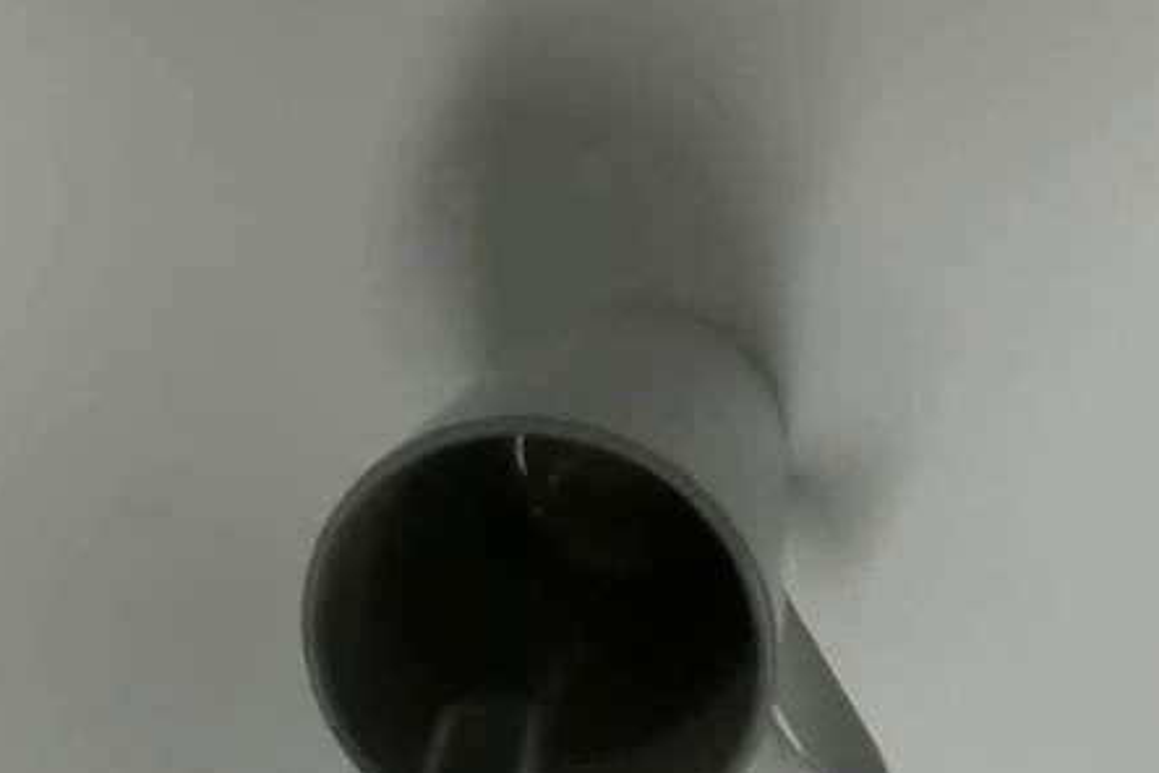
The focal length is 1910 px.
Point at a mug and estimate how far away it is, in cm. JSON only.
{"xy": [549, 560], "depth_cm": 45.7}
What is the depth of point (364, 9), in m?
0.428
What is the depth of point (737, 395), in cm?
41.5
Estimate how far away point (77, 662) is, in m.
0.497
